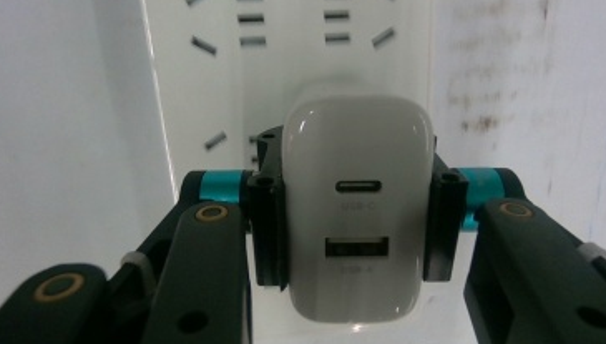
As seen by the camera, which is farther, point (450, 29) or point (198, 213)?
point (450, 29)

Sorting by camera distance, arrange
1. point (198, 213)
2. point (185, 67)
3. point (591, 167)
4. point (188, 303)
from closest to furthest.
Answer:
point (188, 303), point (198, 213), point (185, 67), point (591, 167)

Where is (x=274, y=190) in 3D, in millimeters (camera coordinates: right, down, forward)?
(-6, 4, 78)

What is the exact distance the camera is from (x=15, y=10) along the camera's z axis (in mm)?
126

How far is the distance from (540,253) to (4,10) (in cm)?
17.1

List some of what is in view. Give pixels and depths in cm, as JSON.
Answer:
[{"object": "white usb charger", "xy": [352, 218], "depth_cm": 8.0}]

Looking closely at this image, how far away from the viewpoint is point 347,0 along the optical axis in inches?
4.17

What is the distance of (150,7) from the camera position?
10.3cm

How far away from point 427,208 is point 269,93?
0.192ft

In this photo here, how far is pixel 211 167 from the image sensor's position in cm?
11.6

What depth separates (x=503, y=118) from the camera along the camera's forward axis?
15.0 cm

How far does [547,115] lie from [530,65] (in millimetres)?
23

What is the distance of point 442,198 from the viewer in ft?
0.25

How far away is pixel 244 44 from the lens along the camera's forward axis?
0.351 feet

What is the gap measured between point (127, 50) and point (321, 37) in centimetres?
7.3

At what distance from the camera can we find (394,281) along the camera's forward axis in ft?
0.28

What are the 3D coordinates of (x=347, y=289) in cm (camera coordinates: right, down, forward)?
(1.1, 2.8, 8.4)

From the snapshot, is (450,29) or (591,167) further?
(591,167)
